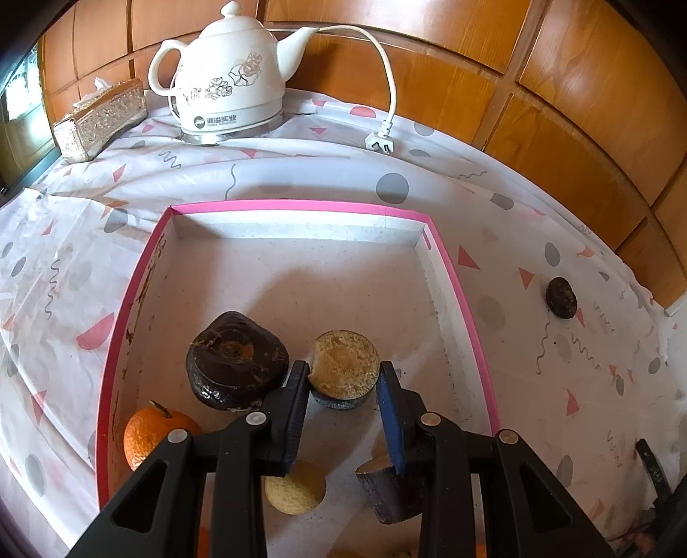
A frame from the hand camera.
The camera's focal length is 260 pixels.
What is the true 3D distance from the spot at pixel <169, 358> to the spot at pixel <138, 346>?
0.020 m.
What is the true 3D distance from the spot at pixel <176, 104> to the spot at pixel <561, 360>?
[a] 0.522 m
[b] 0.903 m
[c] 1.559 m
[a] 0.522 m
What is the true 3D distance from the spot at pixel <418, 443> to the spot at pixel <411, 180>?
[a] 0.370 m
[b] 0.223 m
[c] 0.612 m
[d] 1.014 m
[b] 0.223 m
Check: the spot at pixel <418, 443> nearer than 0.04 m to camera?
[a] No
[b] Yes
[a] No
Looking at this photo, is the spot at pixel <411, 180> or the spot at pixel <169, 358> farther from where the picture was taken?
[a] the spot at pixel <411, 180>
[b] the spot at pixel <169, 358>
[a] the spot at pixel <411, 180>
